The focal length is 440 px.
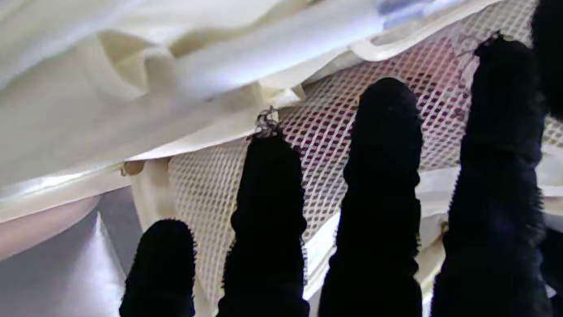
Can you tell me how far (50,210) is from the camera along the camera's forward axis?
43.3cm

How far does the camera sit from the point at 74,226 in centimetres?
44.8

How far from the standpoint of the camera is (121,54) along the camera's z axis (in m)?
0.088

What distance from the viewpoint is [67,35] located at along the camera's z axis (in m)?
0.079

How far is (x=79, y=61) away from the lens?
0.085 metres

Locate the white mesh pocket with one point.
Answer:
(332, 126)

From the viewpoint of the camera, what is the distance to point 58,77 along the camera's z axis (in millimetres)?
88

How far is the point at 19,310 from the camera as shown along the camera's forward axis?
39.3 centimetres

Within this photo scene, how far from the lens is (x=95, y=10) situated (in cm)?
7.5
